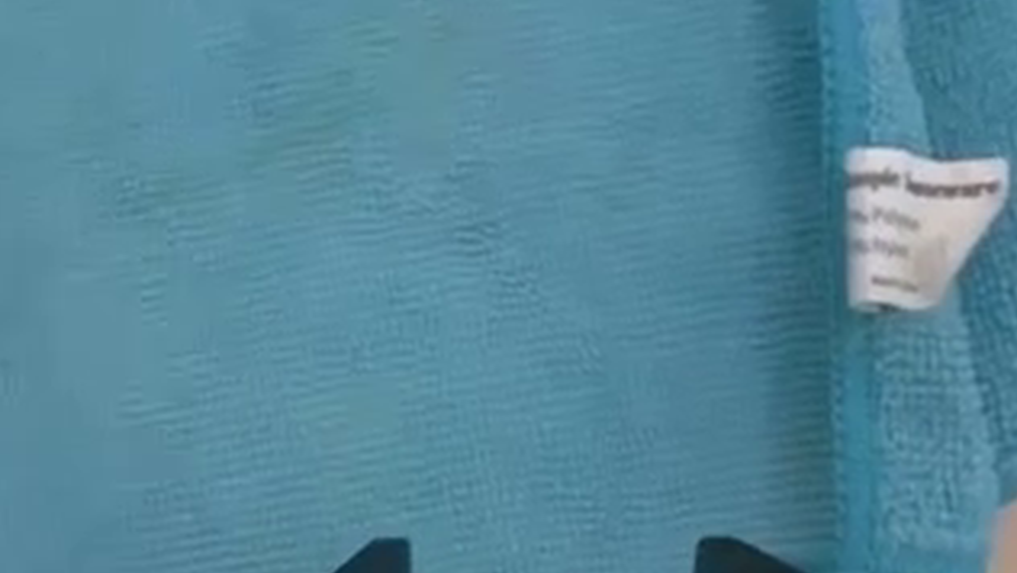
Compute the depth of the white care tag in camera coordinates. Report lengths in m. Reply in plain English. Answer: About 0.150 metres from the camera.
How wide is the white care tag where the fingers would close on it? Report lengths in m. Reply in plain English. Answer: I'd say 0.021 metres.
